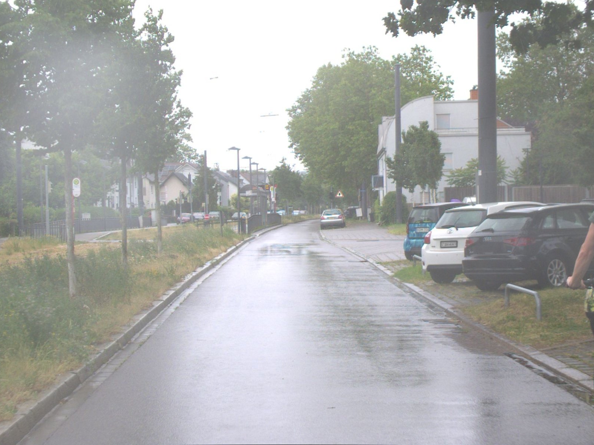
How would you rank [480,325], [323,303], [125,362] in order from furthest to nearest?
[323,303] → [480,325] → [125,362]

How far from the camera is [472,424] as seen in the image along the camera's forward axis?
29.2 ft

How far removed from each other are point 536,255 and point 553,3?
5.41 m

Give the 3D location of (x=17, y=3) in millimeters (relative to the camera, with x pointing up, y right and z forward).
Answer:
(2848, -3651, 16538)

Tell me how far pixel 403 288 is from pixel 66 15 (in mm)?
9667

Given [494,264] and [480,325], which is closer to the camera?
[480,325]

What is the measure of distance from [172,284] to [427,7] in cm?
641

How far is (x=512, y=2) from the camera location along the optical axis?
17.4 metres

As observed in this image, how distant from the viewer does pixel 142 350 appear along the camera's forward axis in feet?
45.4

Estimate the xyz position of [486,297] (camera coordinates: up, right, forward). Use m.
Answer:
(-1.23, 3.13, 21.08)

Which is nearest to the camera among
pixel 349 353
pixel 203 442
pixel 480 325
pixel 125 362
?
pixel 203 442

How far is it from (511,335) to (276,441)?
7.57 metres

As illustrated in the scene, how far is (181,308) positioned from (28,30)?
5281 millimetres

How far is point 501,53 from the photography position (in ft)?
92.1

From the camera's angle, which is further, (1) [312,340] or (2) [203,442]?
(1) [312,340]

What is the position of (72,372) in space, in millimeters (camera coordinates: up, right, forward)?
(-1247, -1873, 10613)

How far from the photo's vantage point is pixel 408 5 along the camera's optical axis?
1952 centimetres

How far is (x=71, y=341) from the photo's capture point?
11768 mm

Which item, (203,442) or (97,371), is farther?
(97,371)

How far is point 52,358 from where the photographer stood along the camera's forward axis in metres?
11.0

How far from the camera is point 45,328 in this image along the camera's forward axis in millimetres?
11552

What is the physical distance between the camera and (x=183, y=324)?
1687 centimetres

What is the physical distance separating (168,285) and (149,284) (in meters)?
1.34
